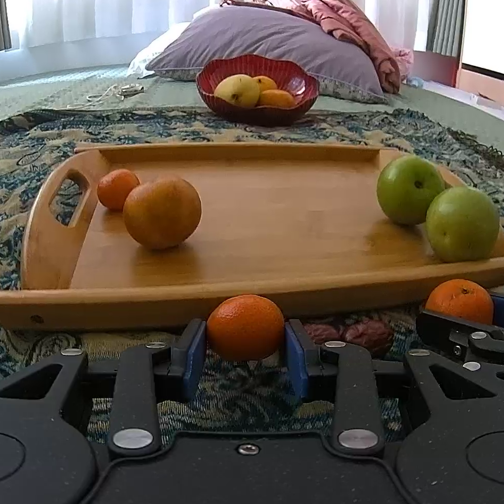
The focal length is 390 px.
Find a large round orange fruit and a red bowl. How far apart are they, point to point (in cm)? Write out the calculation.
Large round orange fruit: pixel (245, 329), depth ≈ 14.3 cm
Red bowl: pixel (291, 78), depth ≈ 68.8 cm
Difference across the image ≈ 34.3 cm
Depth difference = 68.8 - 14.3 = 54.5 cm
Total distance = sqrt(difference across the image^2 + depth difference^2) = sqrt(34.3^2 + 54.5^2) = 64.4 cm
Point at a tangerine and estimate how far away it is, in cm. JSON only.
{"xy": [462, 299], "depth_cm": 17.8}
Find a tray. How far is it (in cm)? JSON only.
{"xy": [294, 227], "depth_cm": 29.3}
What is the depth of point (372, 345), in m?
0.18
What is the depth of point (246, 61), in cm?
71.6
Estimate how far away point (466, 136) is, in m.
0.69
